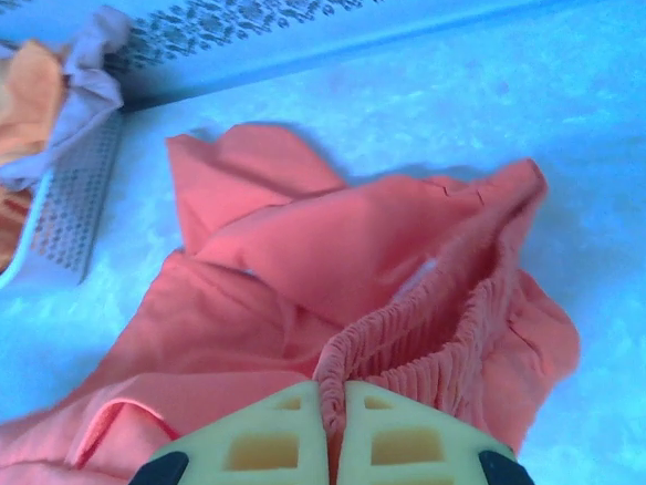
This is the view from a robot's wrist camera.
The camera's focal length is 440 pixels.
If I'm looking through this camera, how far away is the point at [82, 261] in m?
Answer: 0.542 meters
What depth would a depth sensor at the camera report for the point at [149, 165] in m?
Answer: 0.586 meters
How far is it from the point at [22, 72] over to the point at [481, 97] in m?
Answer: 0.509 meters
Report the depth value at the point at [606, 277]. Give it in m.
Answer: 0.315 meters
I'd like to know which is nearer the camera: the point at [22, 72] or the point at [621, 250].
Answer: the point at [621, 250]
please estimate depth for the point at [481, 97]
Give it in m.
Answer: 0.419 meters
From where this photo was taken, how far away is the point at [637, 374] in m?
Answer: 0.285 meters
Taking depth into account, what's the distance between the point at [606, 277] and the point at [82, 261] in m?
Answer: 0.557 meters
